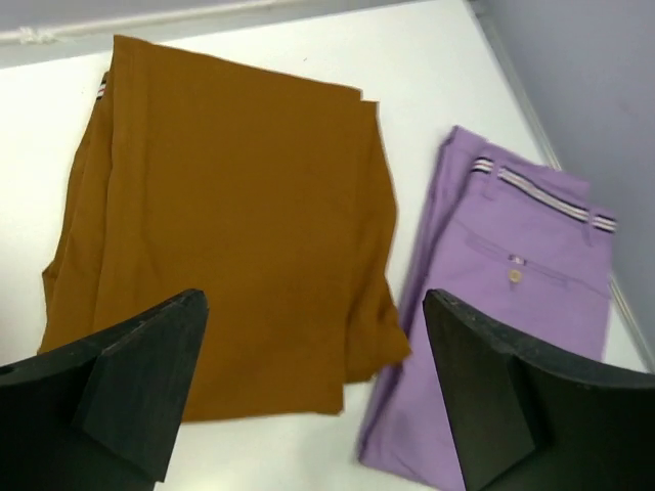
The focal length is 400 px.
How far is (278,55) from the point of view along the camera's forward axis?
1.498 ft

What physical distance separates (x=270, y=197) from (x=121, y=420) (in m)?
0.287

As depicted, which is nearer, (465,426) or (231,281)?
(465,426)

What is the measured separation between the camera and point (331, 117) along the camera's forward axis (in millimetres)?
406

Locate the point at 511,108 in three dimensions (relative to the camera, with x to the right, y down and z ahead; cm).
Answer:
(25.6, -20.1, 56.2)

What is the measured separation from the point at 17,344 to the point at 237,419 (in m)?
0.182

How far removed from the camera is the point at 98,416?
8.3cm

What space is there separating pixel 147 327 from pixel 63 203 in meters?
0.310

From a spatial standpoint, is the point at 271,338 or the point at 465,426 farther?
the point at 271,338

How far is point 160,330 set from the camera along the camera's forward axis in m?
0.112

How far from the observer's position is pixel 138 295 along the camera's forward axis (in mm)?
313

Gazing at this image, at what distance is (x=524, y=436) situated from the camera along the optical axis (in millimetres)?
75

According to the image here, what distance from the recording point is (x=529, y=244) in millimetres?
481

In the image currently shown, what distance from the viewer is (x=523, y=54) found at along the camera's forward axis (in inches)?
21.71

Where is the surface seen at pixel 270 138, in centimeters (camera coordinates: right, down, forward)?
(-5.7, -10.7, 38.0)

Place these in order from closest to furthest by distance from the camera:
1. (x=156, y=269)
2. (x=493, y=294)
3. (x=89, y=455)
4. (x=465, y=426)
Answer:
(x=89, y=455) → (x=465, y=426) → (x=156, y=269) → (x=493, y=294)

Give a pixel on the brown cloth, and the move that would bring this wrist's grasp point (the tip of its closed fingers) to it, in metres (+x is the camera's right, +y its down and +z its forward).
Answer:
[226, 226], offset (-0.084, -0.038, 0.199)

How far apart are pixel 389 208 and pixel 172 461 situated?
0.997 ft
